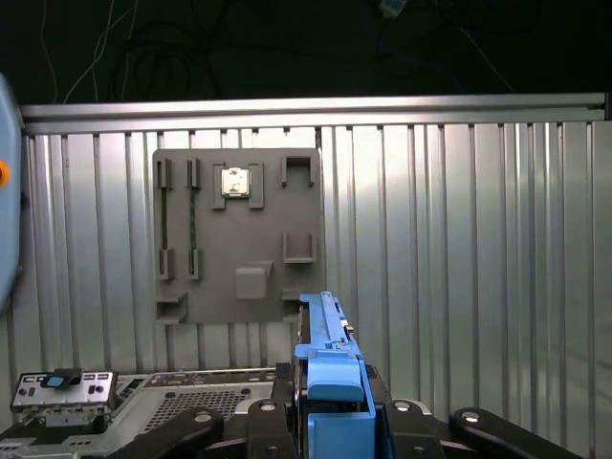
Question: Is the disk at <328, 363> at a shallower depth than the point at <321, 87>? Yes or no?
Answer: Yes

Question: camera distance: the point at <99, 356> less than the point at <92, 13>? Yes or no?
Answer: Yes

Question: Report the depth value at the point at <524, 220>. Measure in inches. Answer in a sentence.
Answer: The estimated depth of the point at <524, 220> from the camera is 19.5 in.

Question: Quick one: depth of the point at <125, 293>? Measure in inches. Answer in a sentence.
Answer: Seen from the camera, the point at <125, 293> lies at a depth of 18.7 in.

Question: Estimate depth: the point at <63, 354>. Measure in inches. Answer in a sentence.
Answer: From the look of it, the point at <63, 354> is 18.6 in from the camera.

